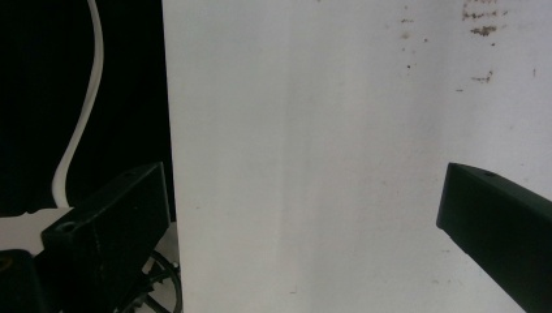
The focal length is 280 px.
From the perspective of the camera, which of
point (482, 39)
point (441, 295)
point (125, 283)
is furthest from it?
point (441, 295)

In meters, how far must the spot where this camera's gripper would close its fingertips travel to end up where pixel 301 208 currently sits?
0.122

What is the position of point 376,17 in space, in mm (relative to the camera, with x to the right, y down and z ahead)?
(74, -100, 204)

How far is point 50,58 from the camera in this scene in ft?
0.913

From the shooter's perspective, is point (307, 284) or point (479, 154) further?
point (307, 284)

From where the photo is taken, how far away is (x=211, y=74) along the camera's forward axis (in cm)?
22.0

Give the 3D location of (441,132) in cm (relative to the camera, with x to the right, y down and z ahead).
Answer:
(12.5, -1.8, 21.1)

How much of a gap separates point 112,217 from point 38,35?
1.003ft

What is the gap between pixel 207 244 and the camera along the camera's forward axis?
24.0 cm

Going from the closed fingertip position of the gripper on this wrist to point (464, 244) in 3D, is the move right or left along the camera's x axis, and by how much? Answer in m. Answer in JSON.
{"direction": "right", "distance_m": 0.049}

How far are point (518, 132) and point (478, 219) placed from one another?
180mm

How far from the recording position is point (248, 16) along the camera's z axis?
0.695 feet

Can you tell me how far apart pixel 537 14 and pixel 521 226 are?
0.693 feet

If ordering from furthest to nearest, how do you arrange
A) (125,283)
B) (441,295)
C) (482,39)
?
(441,295)
(482,39)
(125,283)

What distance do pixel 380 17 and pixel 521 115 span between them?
0.125m

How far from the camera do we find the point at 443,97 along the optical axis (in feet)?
0.682

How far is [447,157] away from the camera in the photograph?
21.3 cm

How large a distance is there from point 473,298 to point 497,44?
19.5 centimetres

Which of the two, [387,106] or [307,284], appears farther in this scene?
[307,284]

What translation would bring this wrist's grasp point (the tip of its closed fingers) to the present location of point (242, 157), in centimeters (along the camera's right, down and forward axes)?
(-3.5, -0.6, 11.5)

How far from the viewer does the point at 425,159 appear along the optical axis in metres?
0.215

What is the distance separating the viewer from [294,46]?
0.212 m

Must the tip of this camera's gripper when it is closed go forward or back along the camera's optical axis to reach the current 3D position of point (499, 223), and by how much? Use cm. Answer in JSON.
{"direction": "back", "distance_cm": 4.0}

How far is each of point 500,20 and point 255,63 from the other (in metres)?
0.176

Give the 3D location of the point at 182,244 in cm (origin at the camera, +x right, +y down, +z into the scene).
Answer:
(-8.0, 7.6, 24.2)

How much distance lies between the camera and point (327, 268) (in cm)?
23.4

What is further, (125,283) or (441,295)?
(441,295)
